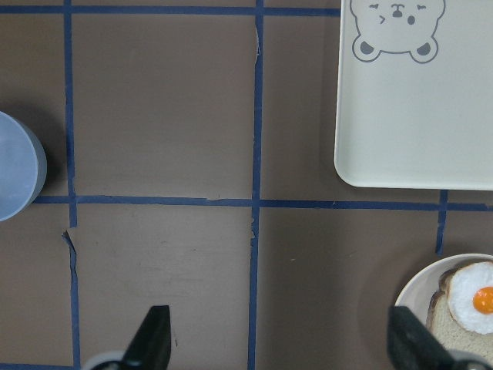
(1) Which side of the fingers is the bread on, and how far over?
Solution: right: 24.7cm
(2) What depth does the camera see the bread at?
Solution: 46.3cm
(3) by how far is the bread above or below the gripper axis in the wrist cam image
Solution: down: 16.7cm
